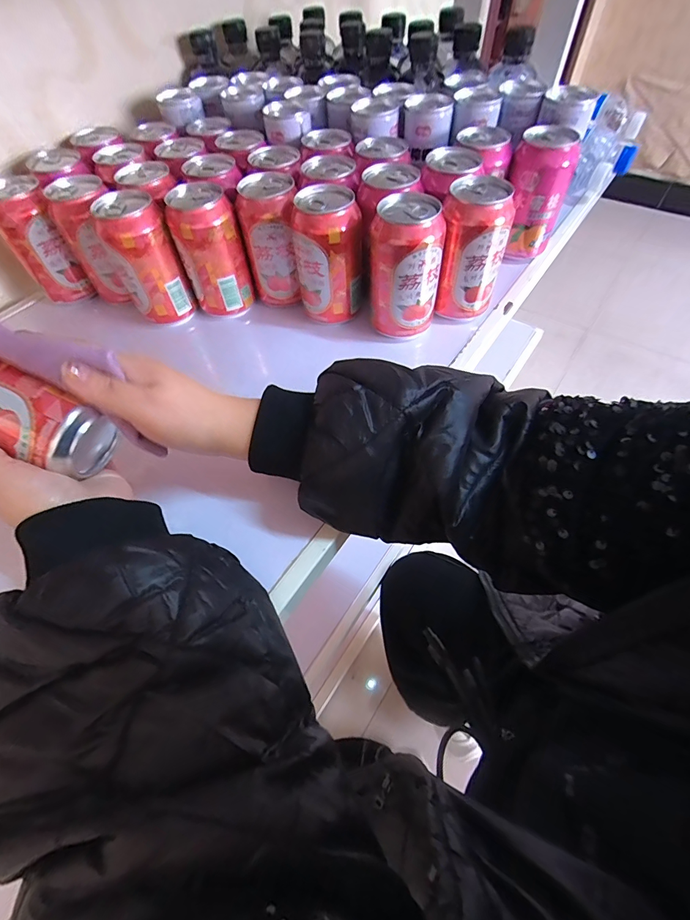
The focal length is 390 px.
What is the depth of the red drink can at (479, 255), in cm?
37.7
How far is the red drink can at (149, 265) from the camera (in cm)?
39.8
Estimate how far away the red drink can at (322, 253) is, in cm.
38.4
